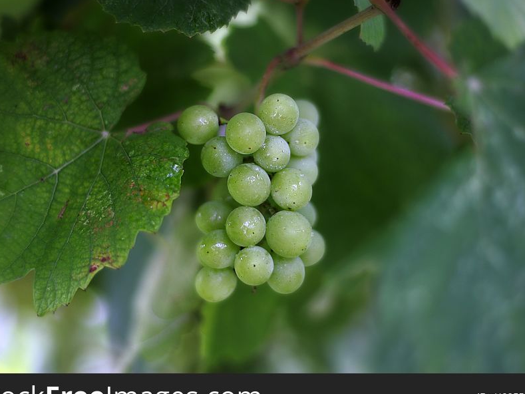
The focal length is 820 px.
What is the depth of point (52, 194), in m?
0.301
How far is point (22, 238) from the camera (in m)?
0.297
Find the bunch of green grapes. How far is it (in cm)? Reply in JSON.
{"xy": [257, 196], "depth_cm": 29.0}
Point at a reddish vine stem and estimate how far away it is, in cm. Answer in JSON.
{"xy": [378, 82], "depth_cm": 33.6}
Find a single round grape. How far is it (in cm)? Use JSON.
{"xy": [249, 184], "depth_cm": 28.9}
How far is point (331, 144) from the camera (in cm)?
47.2
